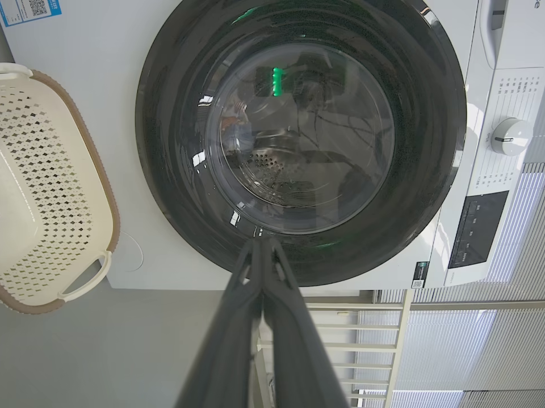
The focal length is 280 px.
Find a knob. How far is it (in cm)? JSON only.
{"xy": [511, 135], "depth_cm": 36.7}
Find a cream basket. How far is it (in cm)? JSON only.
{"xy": [9, 187], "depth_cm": 42.9}
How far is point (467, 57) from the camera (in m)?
0.345
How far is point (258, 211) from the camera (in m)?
0.502
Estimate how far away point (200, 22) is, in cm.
34.5
